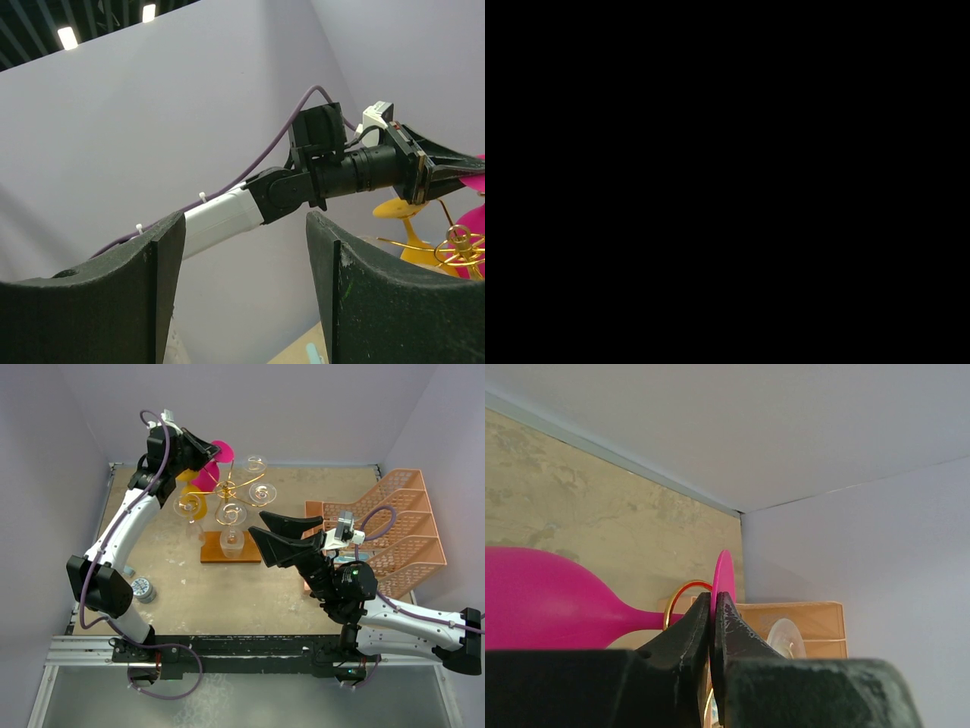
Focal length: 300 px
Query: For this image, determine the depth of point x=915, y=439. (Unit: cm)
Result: 57.4
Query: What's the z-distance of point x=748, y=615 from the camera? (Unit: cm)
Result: 79.8
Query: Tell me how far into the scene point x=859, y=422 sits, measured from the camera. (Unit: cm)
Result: 51.4
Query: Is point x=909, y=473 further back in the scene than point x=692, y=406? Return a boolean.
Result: true
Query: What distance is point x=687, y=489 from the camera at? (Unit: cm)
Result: 71.7
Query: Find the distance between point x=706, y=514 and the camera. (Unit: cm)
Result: 76.5
